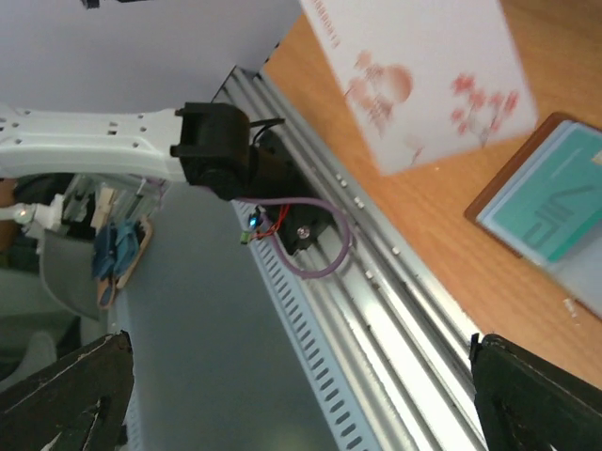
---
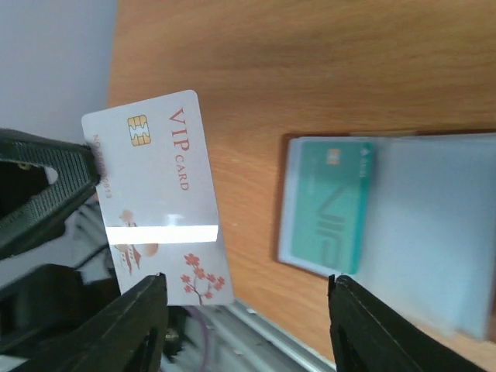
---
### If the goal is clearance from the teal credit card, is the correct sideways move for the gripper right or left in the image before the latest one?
left

